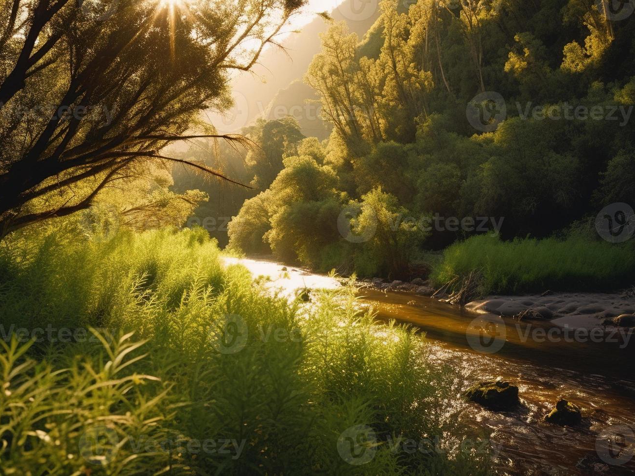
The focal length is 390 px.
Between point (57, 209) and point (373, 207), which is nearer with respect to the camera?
point (57, 209)

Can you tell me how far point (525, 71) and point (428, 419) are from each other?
113 ft

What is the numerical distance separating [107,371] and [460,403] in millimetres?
6444

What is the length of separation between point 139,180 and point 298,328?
977 cm

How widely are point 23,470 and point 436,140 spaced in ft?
109

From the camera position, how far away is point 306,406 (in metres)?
2.98

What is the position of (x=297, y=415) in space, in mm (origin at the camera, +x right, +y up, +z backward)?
(-128, -1171, -2605)

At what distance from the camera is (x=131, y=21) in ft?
22.9

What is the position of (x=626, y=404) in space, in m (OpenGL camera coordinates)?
(5.59, -3.00, -6.92)

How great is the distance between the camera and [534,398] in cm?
711

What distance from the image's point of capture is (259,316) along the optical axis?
473cm

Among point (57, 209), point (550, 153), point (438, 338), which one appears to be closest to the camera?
point (57, 209)

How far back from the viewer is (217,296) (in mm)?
7992

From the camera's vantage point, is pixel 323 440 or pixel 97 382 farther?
pixel 323 440

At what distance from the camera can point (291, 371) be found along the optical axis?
107 inches

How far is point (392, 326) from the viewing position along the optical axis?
561 cm

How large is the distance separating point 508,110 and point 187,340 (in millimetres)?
34704

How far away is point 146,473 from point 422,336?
3.91 m

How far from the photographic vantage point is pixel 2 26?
7.40 m

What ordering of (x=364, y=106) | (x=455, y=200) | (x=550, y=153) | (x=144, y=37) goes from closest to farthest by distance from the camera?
1. (x=144, y=37)
2. (x=550, y=153)
3. (x=455, y=200)
4. (x=364, y=106)

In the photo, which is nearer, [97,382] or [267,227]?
[97,382]

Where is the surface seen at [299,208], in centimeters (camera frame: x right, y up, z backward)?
(-141, 239, -3206)

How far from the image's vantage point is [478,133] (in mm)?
34075
